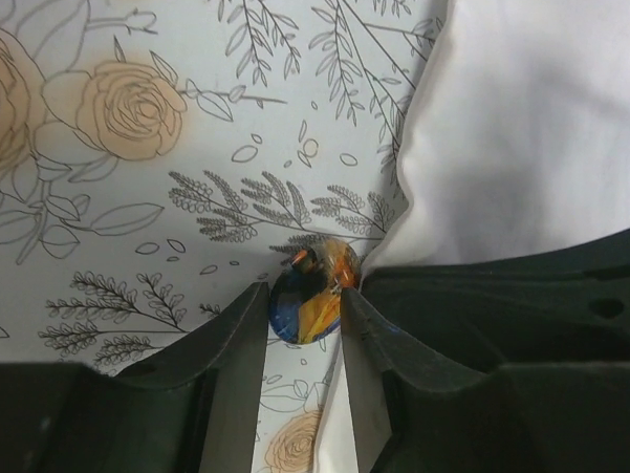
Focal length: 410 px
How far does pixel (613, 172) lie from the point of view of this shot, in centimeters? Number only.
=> 23.7
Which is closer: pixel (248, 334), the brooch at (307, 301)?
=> pixel (248, 334)
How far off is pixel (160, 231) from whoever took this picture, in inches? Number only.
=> 5.0
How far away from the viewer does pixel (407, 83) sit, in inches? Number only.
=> 5.9
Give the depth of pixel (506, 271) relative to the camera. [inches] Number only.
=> 5.9
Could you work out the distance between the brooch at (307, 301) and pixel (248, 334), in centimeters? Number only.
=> 5.8
